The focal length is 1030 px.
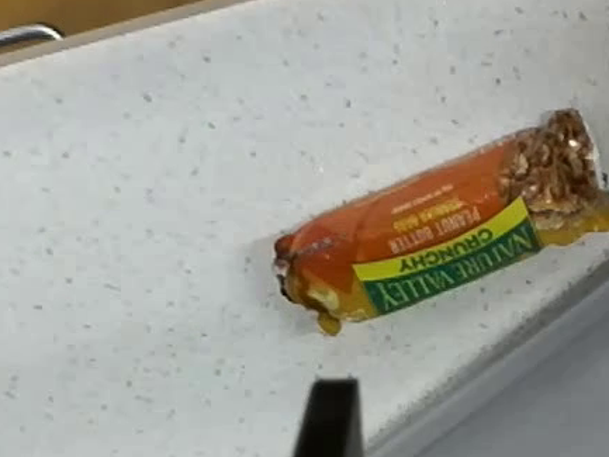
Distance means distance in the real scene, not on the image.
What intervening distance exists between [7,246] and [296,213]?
111 mm

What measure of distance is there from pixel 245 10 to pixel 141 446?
18.9 centimetres

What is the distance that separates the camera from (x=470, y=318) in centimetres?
40.7

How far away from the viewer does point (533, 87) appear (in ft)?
1.214

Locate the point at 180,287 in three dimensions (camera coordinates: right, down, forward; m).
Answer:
(-0.047, 0.024, 0.413)

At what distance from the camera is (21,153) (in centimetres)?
39.8

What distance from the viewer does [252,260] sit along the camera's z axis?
0.406 m

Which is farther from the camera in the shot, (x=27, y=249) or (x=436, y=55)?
(x=27, y=249)

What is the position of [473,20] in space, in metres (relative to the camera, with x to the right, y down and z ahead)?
(0.060, -0.074, 0.364)

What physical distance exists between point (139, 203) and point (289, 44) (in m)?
0.084

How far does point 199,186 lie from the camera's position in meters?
0.396

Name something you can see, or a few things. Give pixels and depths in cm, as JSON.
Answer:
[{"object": "granola bar", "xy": [450, 221], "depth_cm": 36.3}]

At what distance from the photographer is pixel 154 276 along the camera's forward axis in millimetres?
412

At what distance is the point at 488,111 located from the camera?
0.375 metres

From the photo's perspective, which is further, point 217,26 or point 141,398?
point 141,398

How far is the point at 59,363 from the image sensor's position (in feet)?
1.409

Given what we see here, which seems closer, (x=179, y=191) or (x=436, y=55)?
(x=436, y=55)
